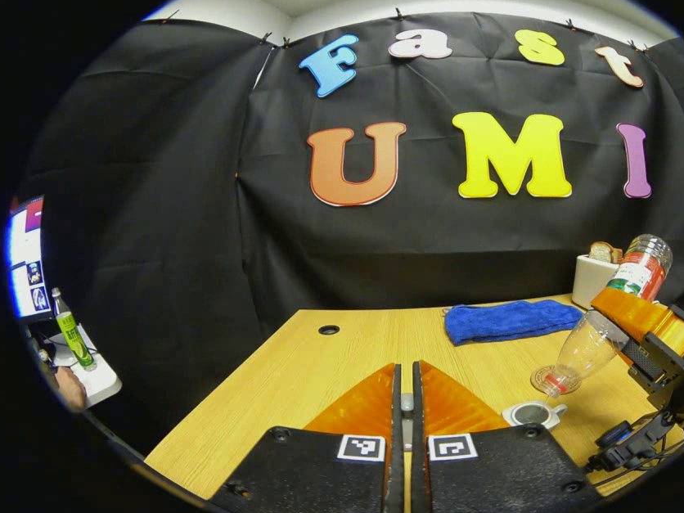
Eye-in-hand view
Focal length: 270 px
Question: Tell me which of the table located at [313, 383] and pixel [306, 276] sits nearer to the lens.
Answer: The table located at [313, 383].

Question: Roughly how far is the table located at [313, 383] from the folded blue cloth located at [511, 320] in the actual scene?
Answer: 444 mm.

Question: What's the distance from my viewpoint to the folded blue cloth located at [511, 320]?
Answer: 477 mm.

